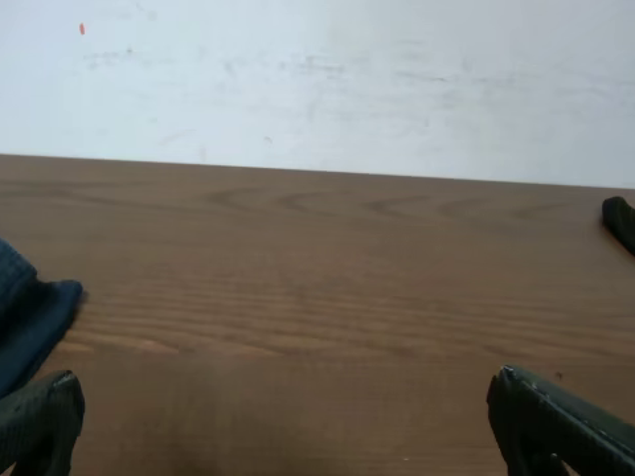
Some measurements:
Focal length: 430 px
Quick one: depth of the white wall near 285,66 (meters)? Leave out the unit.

0.532

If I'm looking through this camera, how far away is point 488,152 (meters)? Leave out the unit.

0.628

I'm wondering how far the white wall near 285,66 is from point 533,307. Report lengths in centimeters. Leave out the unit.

38.7

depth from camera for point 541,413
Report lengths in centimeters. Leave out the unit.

7.9

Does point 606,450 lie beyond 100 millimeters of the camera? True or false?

false

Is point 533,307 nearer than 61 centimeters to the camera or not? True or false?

true

